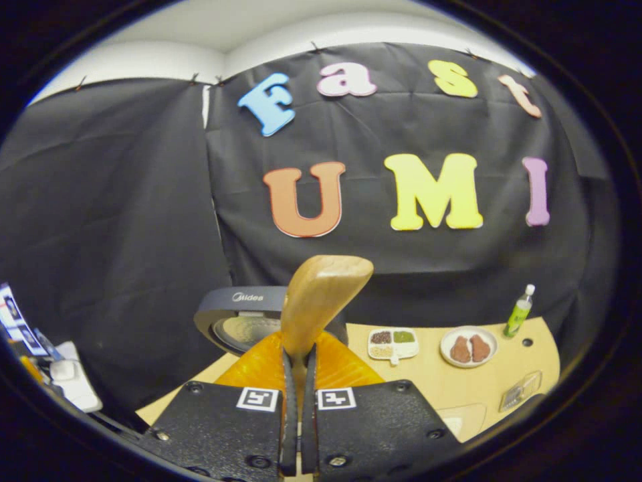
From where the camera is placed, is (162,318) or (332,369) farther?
(162,318)

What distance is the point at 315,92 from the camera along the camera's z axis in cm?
64.5

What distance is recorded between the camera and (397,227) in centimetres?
74.0

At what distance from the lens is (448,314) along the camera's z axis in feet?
2.369

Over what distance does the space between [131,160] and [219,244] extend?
26.36 inches

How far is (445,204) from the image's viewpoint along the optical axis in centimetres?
67.8

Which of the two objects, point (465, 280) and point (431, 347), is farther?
point (465, 280)

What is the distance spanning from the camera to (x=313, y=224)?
77.8 cm

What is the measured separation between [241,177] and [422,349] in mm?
931

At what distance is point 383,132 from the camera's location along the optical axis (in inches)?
26.65

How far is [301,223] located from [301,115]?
0.473 metres

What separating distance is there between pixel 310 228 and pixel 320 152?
31.8 cm

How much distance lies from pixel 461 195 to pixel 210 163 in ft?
3.196

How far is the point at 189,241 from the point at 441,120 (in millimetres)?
1161

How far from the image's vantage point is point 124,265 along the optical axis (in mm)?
670

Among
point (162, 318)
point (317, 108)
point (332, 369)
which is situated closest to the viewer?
point (332, 369)

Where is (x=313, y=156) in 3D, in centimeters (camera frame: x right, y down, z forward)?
(-2.1, -34.2, 72.1)

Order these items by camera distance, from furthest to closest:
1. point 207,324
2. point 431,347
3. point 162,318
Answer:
point 162,318 → point 431,347 → point 207,324

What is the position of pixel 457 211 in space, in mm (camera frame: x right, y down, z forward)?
(507, -124, 666)

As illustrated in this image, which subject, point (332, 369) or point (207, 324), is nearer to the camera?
point (332, 369)

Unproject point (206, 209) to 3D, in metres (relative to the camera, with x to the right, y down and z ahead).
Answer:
(-0.440, -0.140, 0.741)

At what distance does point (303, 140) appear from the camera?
2.317ft

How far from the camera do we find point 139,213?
716mm
